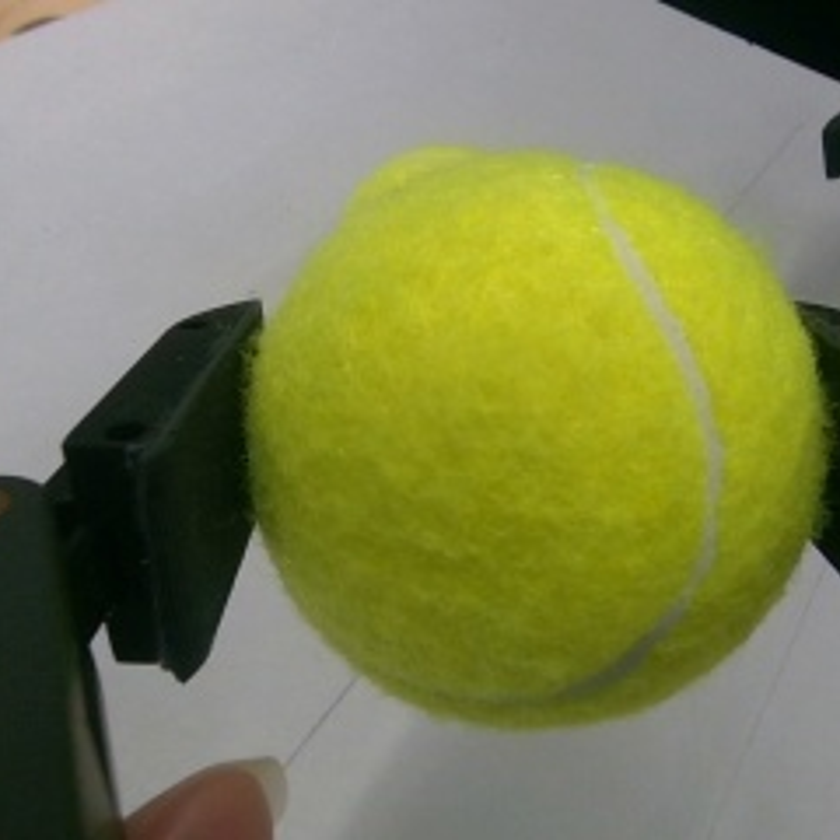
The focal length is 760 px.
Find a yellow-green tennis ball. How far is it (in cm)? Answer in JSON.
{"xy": [537, 411], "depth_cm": 7.3}
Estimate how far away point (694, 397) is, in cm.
7.5
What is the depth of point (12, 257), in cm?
25.9
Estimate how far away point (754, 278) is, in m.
0.08
